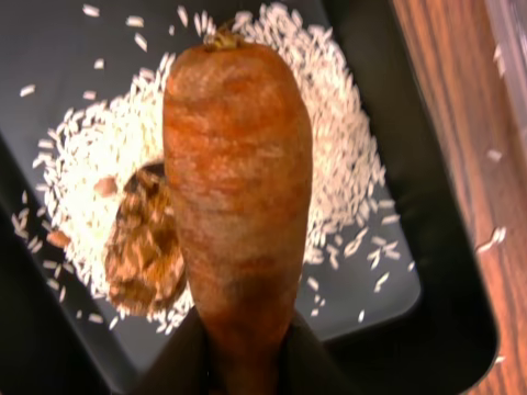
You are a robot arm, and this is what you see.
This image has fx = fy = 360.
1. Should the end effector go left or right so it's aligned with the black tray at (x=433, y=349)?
right
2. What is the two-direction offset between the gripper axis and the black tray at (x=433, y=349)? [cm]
right: 7.8 and down: 4.7
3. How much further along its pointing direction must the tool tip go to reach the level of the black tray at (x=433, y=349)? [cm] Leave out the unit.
3.2
